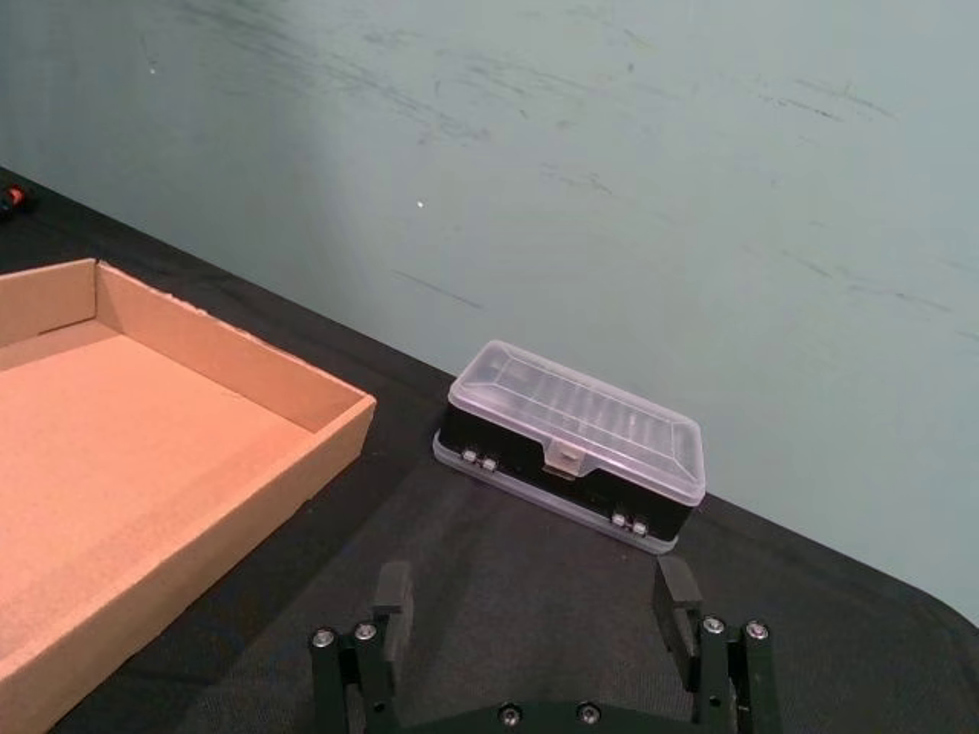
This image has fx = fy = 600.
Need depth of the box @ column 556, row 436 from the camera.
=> 34.0 cm
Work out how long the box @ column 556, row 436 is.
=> 15.2 cm
